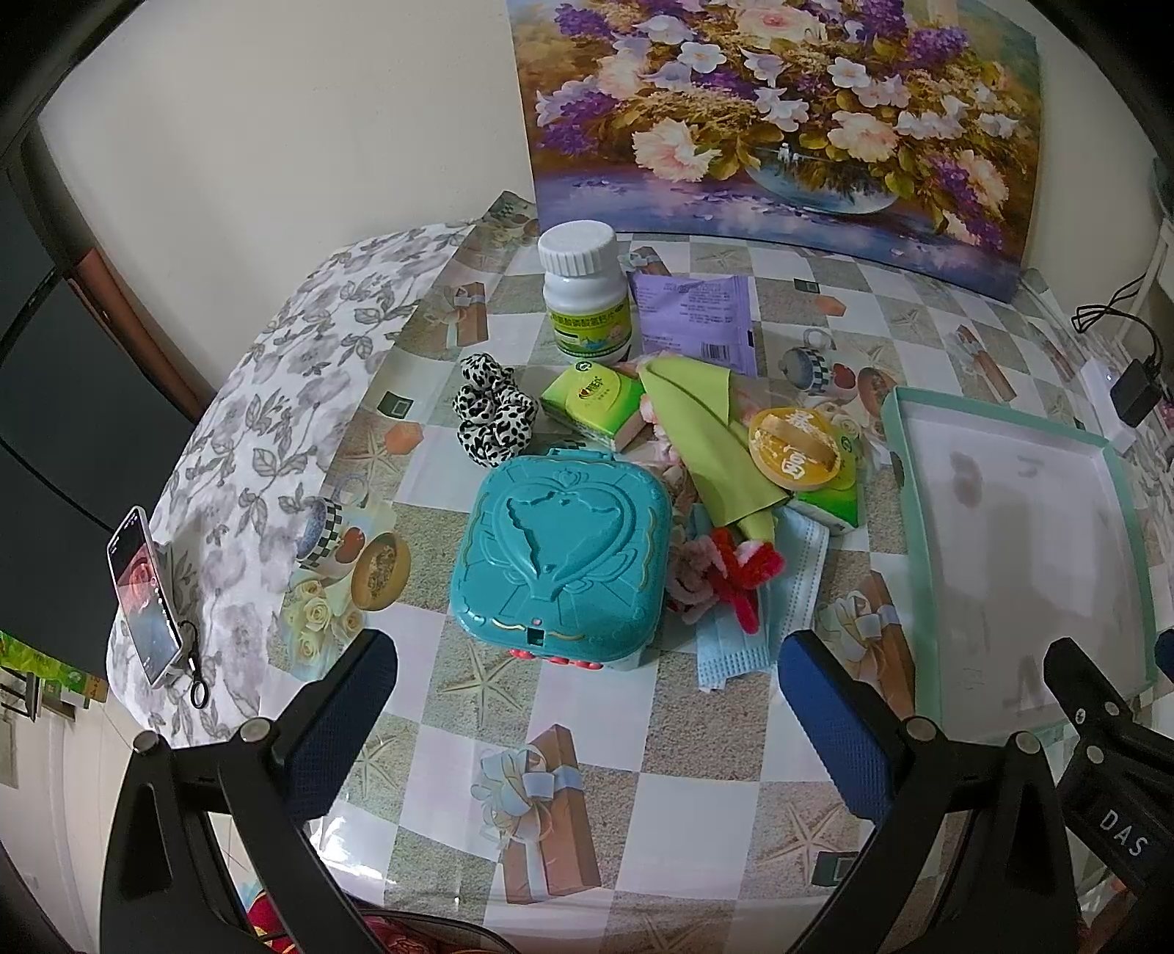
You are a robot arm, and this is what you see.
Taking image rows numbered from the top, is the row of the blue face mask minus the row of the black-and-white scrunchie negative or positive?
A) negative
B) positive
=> B)
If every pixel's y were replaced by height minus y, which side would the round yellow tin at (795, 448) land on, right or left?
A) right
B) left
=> A)
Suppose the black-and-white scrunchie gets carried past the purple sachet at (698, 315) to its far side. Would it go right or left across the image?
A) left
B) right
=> B)
